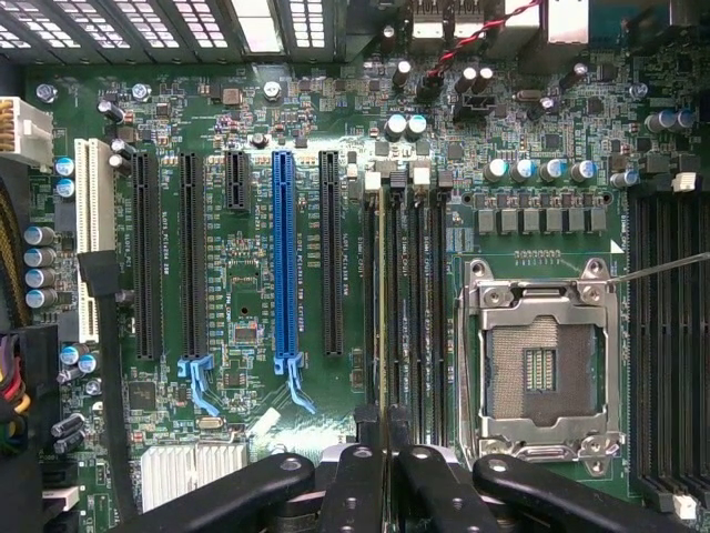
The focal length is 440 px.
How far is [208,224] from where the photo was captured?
19.8 cm

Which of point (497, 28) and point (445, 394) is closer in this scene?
point (497, 28)

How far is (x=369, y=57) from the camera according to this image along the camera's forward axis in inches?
7.84

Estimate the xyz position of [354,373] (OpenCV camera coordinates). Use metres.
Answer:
(0.000, 0.046, 0.200)

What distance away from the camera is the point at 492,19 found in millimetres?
184

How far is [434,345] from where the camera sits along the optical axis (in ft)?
0.653

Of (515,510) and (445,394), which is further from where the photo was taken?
(445,394)

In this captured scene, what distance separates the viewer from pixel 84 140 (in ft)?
0.595

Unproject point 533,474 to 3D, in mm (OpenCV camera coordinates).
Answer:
(41, 46, 98)

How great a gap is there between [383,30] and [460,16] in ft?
0.110

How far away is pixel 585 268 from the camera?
20.3 cm

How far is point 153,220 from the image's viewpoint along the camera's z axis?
194 millimetres

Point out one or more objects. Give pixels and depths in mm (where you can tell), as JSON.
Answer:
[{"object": "ram", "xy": [382, 289]}, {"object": "square metal CPU socket", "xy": [545, 355], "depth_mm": 200}, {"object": "green motherboard", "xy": [250, 278], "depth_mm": 198}]

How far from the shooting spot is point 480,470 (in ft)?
0.329

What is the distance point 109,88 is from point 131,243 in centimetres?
7.1

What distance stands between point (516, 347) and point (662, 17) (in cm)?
15.4

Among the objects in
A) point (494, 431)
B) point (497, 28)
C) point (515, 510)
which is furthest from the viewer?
point (494, 431)

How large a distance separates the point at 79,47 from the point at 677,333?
29.5cm
